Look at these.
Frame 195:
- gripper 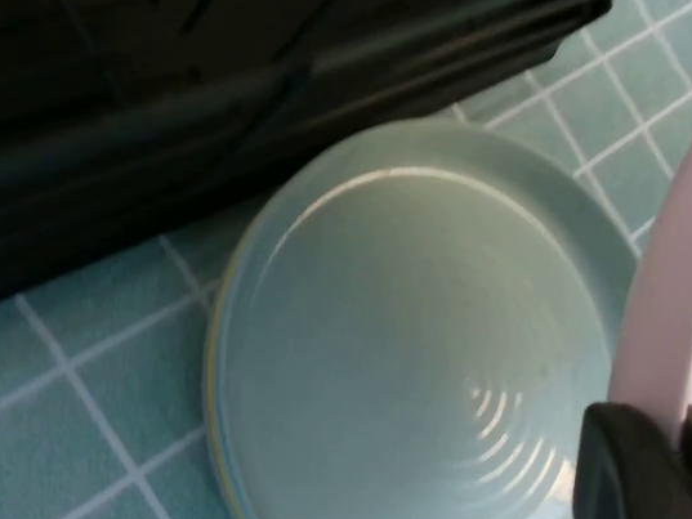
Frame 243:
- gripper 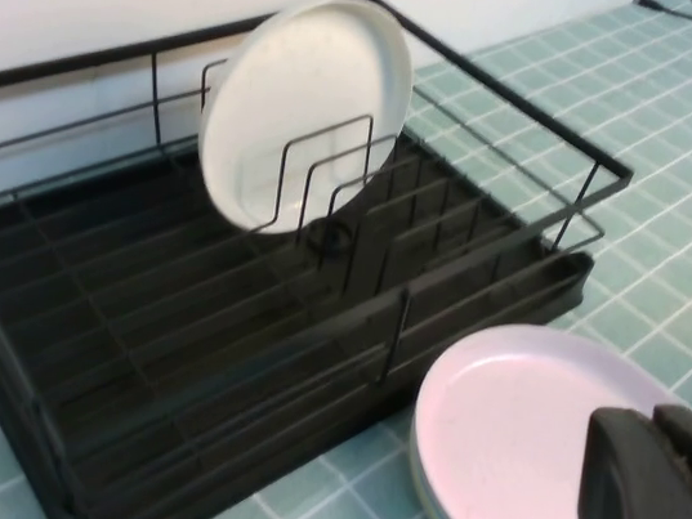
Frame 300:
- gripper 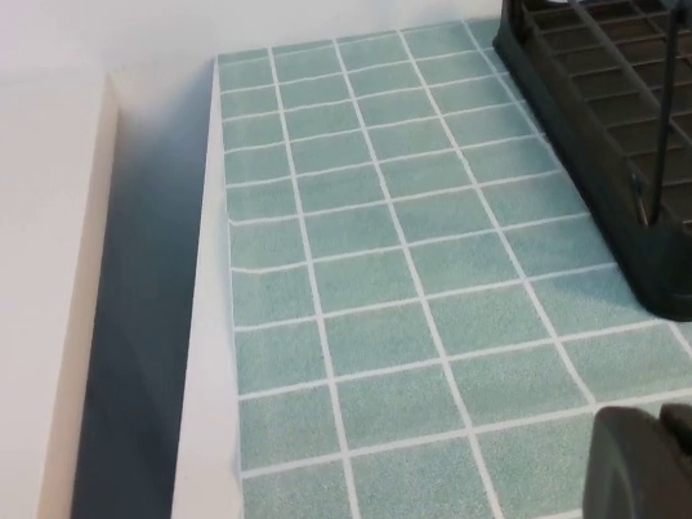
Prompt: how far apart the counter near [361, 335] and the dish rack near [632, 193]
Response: 14 cm

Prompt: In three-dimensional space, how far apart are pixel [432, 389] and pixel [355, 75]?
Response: 29 cm

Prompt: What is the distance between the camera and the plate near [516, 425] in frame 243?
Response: 51 cm

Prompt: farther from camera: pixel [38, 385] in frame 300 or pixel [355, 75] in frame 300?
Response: pixel [355, 75] in frame 300

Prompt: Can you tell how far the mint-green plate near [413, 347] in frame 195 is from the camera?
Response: 29 cm

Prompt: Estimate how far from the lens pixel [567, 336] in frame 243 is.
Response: 54 cm

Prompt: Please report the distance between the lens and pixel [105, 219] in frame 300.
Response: 49 cm

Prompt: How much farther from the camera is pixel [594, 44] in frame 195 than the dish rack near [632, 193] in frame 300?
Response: 7 cm

